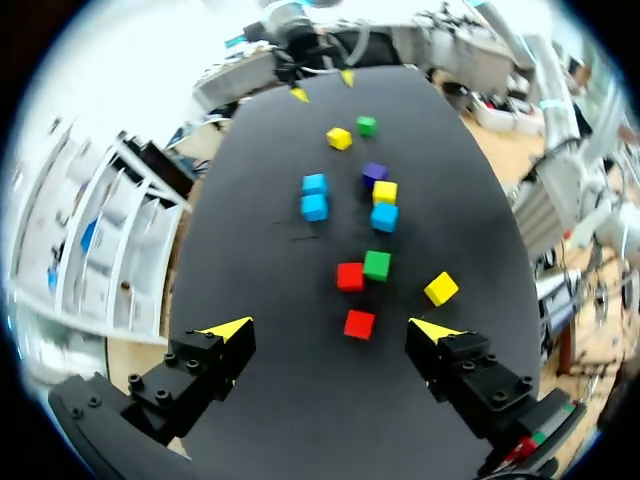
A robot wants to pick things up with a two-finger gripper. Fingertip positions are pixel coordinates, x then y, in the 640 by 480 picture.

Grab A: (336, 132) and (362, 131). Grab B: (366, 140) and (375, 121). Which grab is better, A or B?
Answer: B

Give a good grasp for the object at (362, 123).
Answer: [[355, 129], [379, 130]]

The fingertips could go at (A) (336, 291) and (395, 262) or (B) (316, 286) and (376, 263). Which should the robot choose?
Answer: A

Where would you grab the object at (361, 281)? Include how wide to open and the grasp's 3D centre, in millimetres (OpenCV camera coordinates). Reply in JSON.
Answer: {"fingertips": [[358, 258], [373, 294]], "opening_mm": 55, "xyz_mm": [50, 43, 280]}

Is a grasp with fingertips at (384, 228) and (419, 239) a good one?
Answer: No

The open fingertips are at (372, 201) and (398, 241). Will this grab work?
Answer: No

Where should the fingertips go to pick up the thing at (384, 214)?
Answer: [[368, 216], [402, 225]]

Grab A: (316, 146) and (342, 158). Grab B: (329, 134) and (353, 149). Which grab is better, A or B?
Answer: B

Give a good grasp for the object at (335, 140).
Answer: [[332, 153], [354, 135]]

